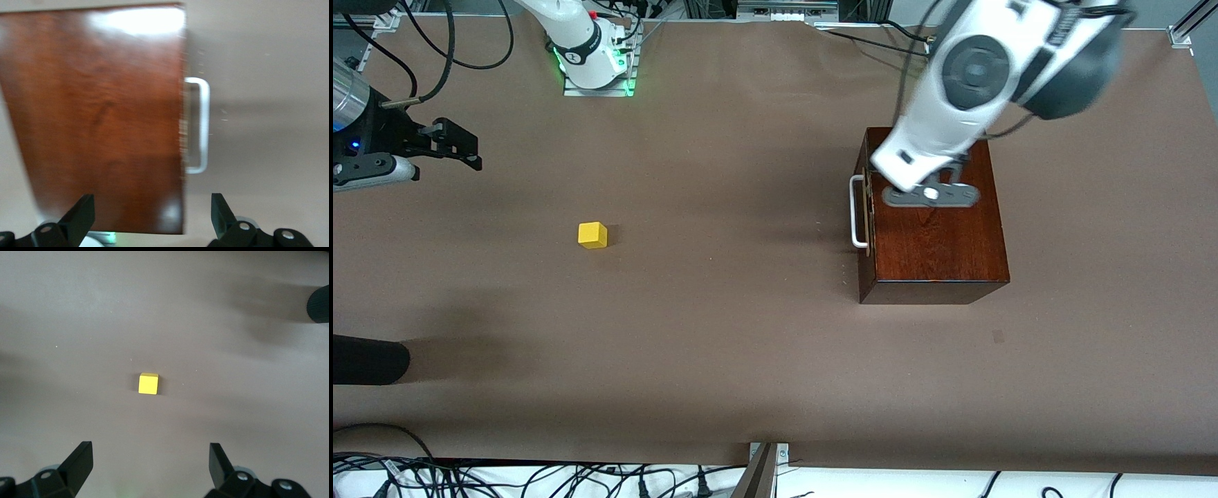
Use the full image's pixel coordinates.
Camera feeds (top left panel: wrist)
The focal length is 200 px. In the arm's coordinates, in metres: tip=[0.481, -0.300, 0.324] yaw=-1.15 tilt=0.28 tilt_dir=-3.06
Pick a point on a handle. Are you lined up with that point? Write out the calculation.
Handle: pixel (201, 126)
Where the gripper would land: (167, 139)
Error right in the picture ~ 0.065 m
Error up in the picture ~ -0.056 m, ignoring height (the point only appears above the landing spot because of the viewpoint)
Picture right, in the arm's axes = (cos(yaw), sin(yaw)) = (cos(-1.15), sin(-1.15)) = (0.408, -0.913)
Picture up, in the arm's axes = (-sin(yaw), cos(yaw)) = (0.913, 0.408)
Move = error right * picture right + error up * picture up = 0.065 * (0.408, -0.913) + (-0.056) * (0.913, 0.408) = (-0.025, -0.082) m
Goal = tip + move = (0.481, -0.300) + (-0.025, -0.082) = (0.456, -0.382) m
Distance to move = sqrt((-0.025)**2 + (-0.082)**2) = 0.086 m
Lined up (within 0.02 m)? 0.086 >= 0.02, so no
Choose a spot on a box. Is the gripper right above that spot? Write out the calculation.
Box: pixel (102, 118)
Where the gripper would land: (167, 139)
Error right in the picture ~ -0.089 m
Error up in the picture ~ 0.030 m
Picture right, in the arm's axes = (cos(yaw), sin(yaw)) = (cos(-1.15), sin(-1.15)) = (0.408, -0.913)
Picture up, in the arm's axes = (-sin(yaw), cos(yaw)) = (0.913, 0.408)
Move = error right * picture right + error up * picture up = -0.089 * (0.408, -0.913) + 0.030 * (0.913, 0.408) = (-0.009, 0.093) m
Goal = tip + move = (0.481, -0.300) + (-0.009, 0.093) = (0.472, -0.207) m
Distance to move = sqrt((-0.009)**2 + 0.093**2) = 0.093 m
Lined up (within 0.02 m)? 0.093 >= 0.02, so no
